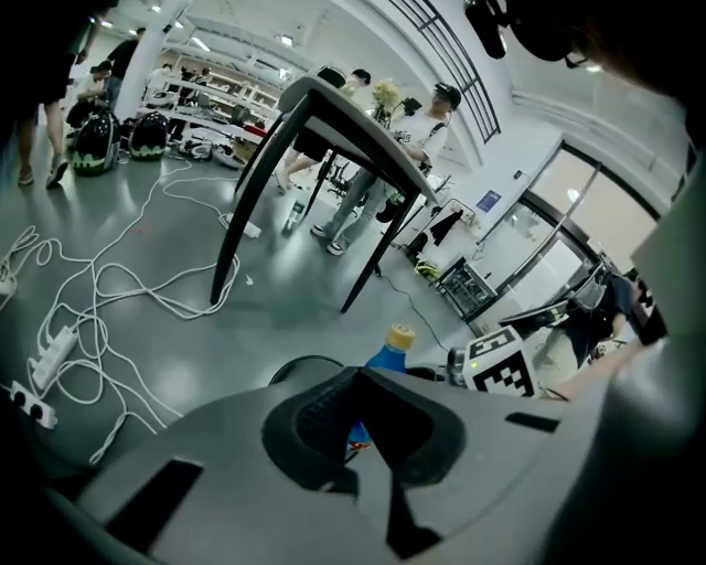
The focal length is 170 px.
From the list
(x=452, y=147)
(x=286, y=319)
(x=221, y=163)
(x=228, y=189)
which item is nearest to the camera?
(x=286, y=319)

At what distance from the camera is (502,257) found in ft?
8.27

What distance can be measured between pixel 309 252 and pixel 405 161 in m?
0.91

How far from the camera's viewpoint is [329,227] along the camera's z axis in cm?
148.6

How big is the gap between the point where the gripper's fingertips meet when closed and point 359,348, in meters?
0.76

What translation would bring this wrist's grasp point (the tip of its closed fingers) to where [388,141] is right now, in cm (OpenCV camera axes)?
(7.8, -42.6, 24.8)

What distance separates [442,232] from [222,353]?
355.4 centimetres

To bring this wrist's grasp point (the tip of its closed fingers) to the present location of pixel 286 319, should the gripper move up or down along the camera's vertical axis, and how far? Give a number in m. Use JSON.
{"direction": "down", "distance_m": 0.104}

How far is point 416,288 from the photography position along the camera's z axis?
7.246 ft

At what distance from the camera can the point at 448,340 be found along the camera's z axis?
1.63 meters

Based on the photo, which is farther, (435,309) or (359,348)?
(435,309)

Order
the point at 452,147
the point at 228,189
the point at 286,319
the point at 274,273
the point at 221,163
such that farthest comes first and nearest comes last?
1. the point at 452,147
2. the point at 221,163
3. the point at 228,189
4. the point at 274,273
5. the point at 286,319

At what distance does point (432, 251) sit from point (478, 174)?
199.9 cm

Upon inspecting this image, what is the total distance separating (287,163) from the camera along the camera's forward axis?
1.58 metres

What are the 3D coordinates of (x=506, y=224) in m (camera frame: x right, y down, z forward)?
(2.930, -1.140, 2.487)

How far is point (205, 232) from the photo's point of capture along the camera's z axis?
681mm

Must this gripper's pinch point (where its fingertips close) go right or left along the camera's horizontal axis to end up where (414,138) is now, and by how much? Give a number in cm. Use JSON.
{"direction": "right", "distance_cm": 37.9}

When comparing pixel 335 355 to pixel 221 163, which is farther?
pixel 221 163

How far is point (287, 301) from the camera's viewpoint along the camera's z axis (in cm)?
74.9

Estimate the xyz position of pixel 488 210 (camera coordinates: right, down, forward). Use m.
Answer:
(2.527, -1.398, 2.553)

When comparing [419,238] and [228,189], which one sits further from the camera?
[419,238]

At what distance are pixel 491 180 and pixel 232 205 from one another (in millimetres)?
4224

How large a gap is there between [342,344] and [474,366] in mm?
701

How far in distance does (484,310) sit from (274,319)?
3355 mm

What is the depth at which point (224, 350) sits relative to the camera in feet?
1.43

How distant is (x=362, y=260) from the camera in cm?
167.1

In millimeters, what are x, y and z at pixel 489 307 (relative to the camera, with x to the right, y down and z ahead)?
(2434, 446, 2564)
